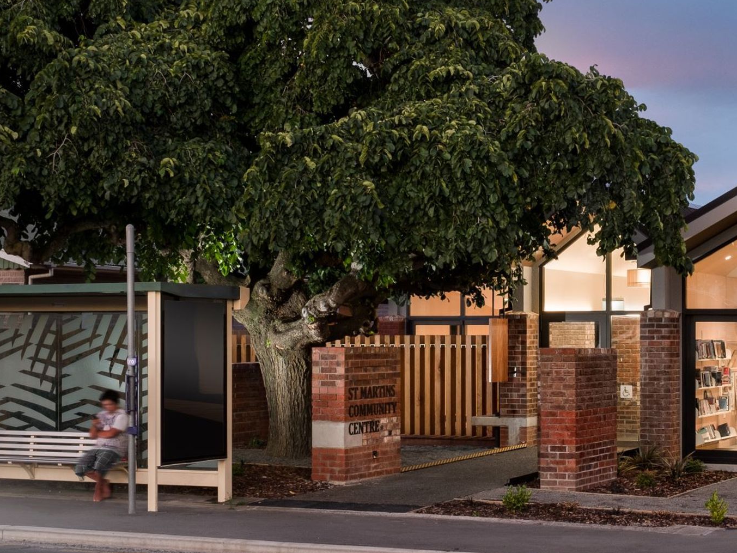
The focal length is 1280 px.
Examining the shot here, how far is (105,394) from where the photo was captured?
1718 centimetres

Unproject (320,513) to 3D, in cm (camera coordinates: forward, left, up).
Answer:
(1504, 57, -278)

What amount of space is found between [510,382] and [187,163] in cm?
899

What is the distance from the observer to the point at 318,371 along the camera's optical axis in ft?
57.8

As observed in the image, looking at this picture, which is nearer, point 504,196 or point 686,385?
point 504,196

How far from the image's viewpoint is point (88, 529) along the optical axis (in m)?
14.2

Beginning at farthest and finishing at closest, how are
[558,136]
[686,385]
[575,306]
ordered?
1. [575,306]
2. [686,385]
3. [558,136]

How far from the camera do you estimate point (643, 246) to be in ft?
61.7

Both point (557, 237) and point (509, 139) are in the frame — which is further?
point (557, 237)

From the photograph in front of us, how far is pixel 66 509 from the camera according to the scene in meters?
15.9

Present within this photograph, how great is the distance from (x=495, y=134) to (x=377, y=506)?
4.76 metres

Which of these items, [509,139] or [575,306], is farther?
[575,306]

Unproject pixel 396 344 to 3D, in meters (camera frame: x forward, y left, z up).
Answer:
(26.00, -0.58, -1.38)

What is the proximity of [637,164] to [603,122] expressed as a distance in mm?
1150

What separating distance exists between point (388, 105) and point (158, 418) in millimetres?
4944

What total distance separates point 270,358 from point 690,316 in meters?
6.70

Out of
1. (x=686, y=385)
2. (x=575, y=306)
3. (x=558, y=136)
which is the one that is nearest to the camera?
(x=558, y=136)

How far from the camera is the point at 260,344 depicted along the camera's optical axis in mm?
20991

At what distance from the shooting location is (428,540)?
12.9 meters

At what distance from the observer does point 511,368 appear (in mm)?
24320

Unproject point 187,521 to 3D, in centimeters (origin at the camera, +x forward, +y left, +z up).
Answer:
(1476, 204, -278)

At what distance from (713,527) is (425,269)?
8469 mm

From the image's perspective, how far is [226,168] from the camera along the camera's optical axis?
18333mm
